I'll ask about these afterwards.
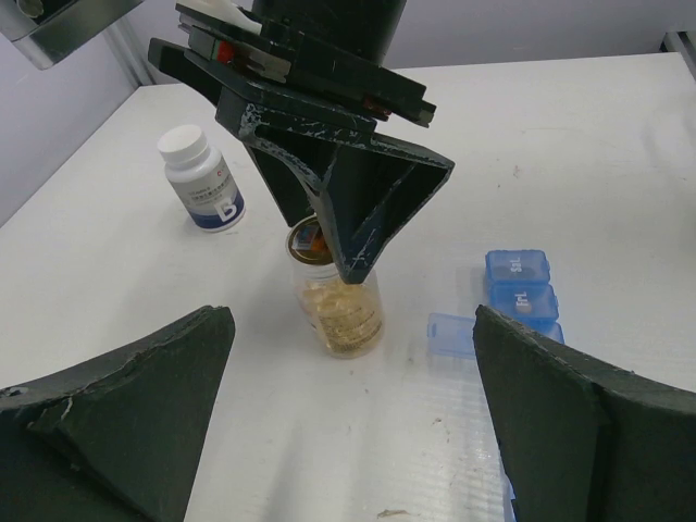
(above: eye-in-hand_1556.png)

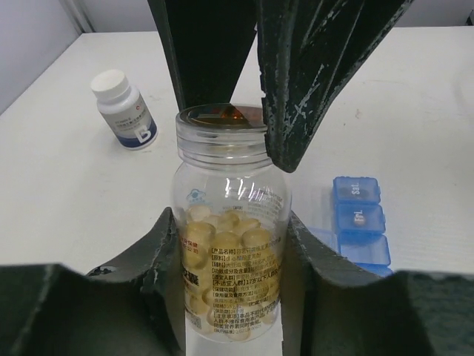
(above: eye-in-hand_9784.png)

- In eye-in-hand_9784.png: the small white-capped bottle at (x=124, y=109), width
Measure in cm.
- 4.9 cm
